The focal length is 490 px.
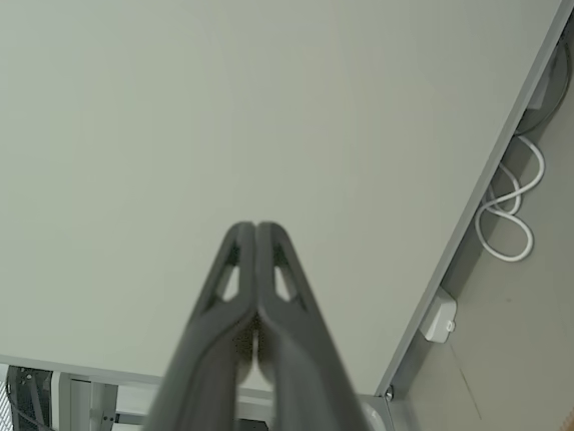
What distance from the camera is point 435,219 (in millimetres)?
837

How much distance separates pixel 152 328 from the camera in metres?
0.914

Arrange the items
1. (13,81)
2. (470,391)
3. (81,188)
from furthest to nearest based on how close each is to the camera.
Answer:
(470,391) > (81,188) > (13,81)

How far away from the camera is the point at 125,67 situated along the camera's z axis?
2.184 feet

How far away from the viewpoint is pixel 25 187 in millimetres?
742

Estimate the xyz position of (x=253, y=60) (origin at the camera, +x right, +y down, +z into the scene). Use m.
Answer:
(-0.047, -0.215, 0.676)

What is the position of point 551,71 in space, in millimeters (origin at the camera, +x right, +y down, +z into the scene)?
(417, -228, 786)

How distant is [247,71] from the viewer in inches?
26.93

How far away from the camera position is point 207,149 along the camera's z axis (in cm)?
73.8

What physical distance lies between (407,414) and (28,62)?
0.983 m

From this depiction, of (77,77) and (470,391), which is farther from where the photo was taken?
(470,391)

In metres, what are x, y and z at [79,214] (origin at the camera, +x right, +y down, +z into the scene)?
(-0.337, -0.001, 0.776)

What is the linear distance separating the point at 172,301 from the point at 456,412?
552mm

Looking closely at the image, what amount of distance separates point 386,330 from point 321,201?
325 mm

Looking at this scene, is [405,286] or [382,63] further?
[405,286]

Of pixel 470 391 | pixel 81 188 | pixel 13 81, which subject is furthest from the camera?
pixel 470 391

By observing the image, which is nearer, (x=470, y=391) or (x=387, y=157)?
(x=387, y=157)

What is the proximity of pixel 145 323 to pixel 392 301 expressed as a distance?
0.462m

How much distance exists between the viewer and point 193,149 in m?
0.736

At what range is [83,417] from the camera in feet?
3.719

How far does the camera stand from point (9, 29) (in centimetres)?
62.4

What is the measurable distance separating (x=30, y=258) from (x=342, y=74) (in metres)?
0.594

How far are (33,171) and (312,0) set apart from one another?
483mm
